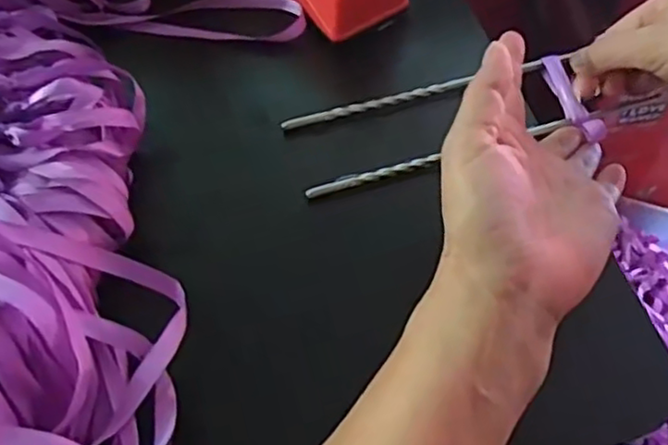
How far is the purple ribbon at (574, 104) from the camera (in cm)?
40.0
